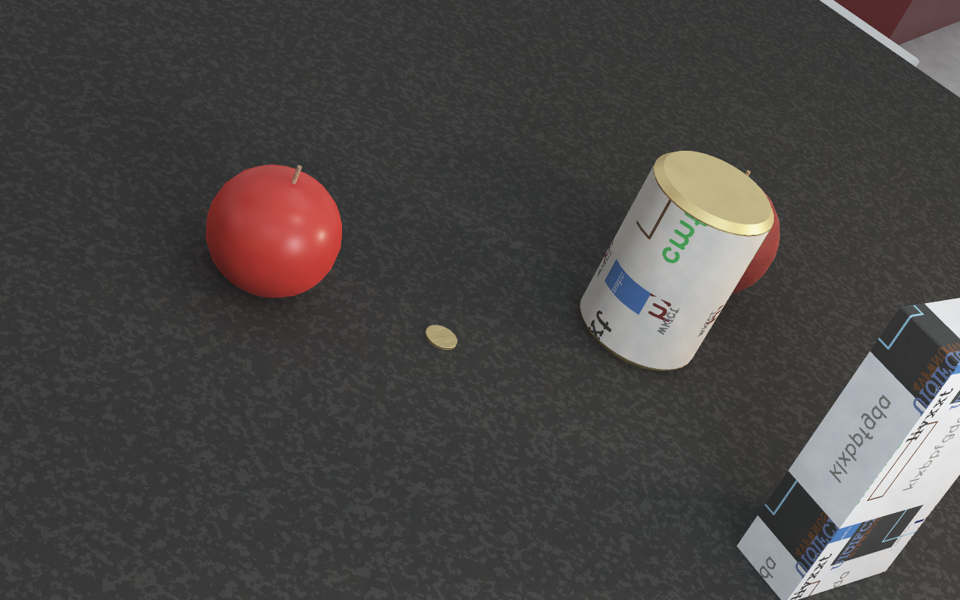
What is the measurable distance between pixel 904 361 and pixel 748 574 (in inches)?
5.89

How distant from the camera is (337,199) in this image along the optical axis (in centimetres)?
98.2

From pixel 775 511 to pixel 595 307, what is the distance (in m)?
0.174

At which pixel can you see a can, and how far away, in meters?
(676, 260), 0.920 meters

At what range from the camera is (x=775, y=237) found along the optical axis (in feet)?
3.360

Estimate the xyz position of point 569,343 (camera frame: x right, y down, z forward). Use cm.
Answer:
(5.1, 2.5, 95.9)

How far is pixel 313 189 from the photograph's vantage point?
862 mm

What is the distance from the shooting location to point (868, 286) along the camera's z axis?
45.23 inches

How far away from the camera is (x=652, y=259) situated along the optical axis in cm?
92.7

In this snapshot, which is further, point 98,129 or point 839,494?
point 98,129

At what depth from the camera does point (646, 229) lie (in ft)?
3.039

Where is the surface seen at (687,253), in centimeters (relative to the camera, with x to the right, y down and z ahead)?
(11.3, -2.6, 91.6)

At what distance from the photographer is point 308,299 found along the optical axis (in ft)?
2.943

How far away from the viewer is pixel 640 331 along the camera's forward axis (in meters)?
0.948

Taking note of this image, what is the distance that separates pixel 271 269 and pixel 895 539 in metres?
0.353

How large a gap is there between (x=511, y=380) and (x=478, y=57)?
353mm

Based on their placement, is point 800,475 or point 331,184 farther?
point 331,184
